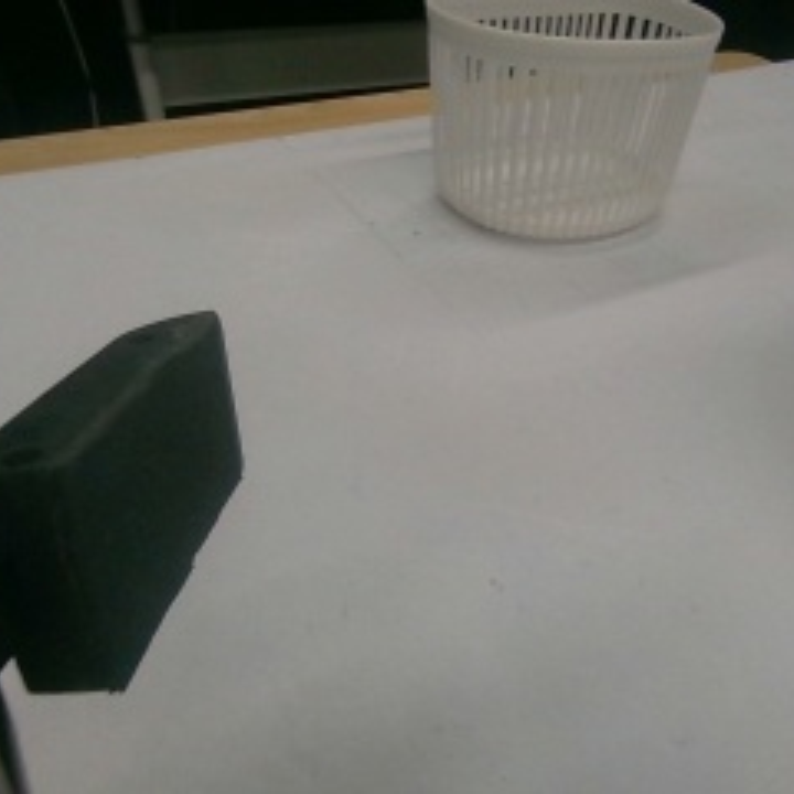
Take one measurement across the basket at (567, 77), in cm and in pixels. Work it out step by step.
Actual span ~ 12.1 cm
Opposite edges: (435, 119), (689, 119)
Span in the image = 689 - 435 = 254 px
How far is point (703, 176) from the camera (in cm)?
43.6
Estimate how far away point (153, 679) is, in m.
0.175
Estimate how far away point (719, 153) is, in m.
0.469
